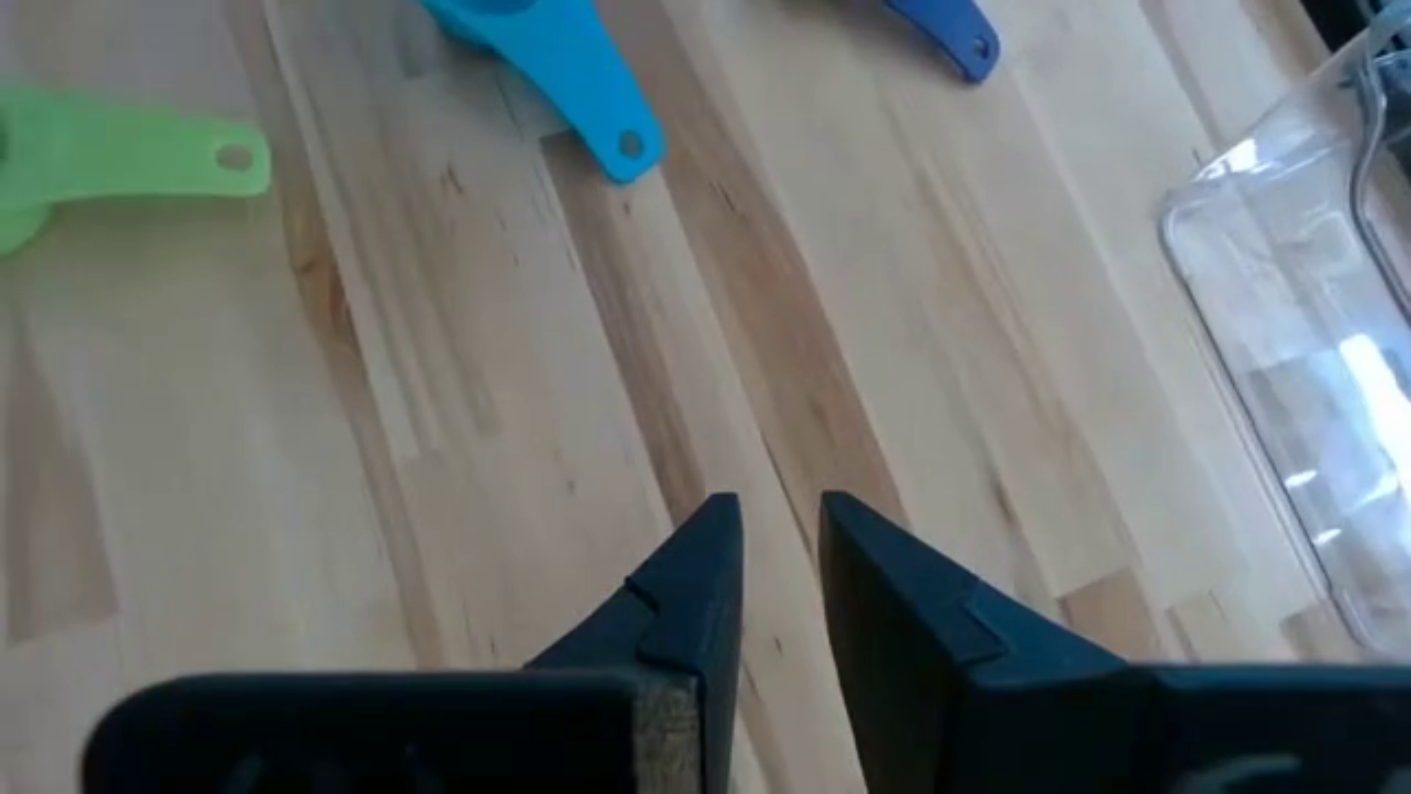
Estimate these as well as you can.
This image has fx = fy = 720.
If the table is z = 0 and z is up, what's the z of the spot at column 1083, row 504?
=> 0.0 inches
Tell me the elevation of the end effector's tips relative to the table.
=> 6.4 inches
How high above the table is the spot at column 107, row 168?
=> 1.2 inches
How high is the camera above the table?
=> 10.7 inches
